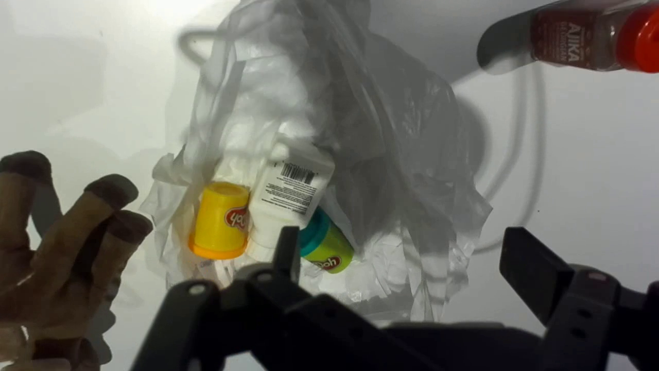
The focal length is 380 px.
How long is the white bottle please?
Around 11.8cm, longest side.
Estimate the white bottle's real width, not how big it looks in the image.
Just about 5.7cm.
